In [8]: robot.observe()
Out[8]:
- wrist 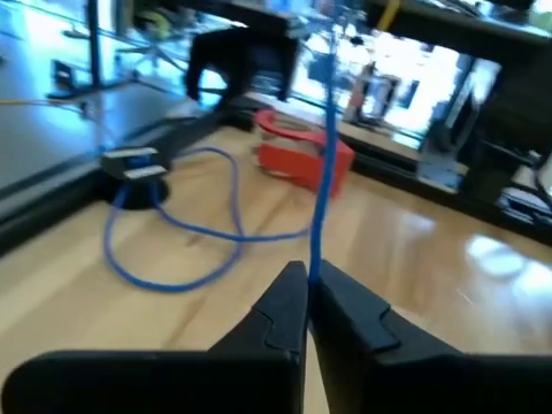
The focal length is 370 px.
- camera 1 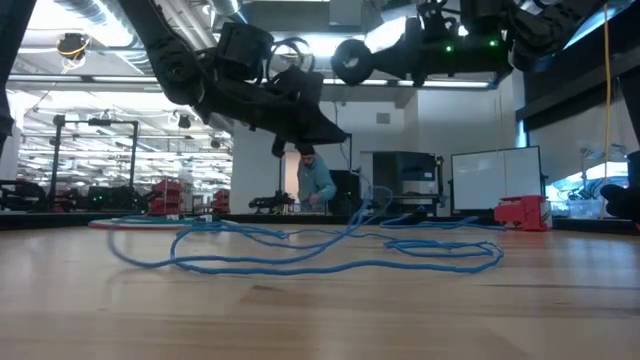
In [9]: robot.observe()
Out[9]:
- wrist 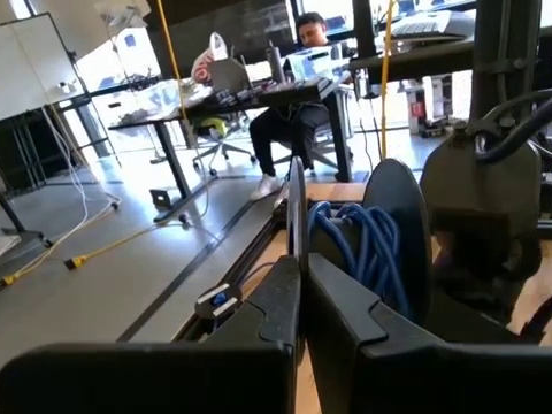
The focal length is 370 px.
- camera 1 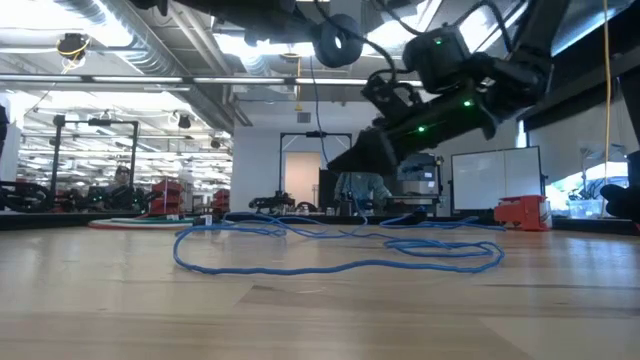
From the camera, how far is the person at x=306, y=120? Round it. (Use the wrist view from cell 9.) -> Roughly 2.77 m.
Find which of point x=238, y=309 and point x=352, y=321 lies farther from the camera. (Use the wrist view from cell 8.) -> Point x=238, y=309 is more distant.
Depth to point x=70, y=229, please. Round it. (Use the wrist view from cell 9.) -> I'd say 3.44 m.
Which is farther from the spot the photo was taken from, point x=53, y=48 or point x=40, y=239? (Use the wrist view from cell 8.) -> I think point x=53, y=48.
